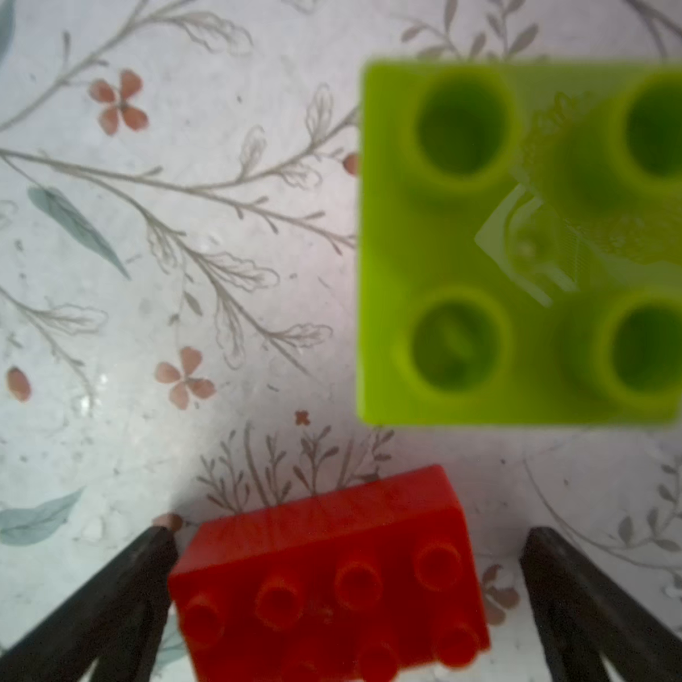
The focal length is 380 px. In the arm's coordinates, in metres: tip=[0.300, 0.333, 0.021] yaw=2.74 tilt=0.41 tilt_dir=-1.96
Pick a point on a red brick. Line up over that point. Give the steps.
Red brick: at (328, 584)
Where the gripper would land: (351, 551)
Gap right in the image ~ -0.005 m
Gap up in the image ~ 0.002 m
Image right, in the arm's axes = (cos(yaw), sin(yaw)) = (cos(2.74), sin(2.74)) = (-0.920, 0.391)
Image up, in the arm's axes = (-sin(yaw), cos(yaw)) = (-0.391, -0.920)
Move = gap right * image right + gap up * image up = -0.005 * (-0.920, 0.391) + 0.002 * (-0.391, -0.920) = (0.004, -0.004) m
Goal = tip + move = (0.300, 0.333) + (0.004, -0.004) = (0.304, 0.329) m
Distance to move = sqrt(0.004**2 + (-0.004)**2) = 0.006 m
Lined up before moving (within 0.02 m)? 0.006 < 0.02, so yes
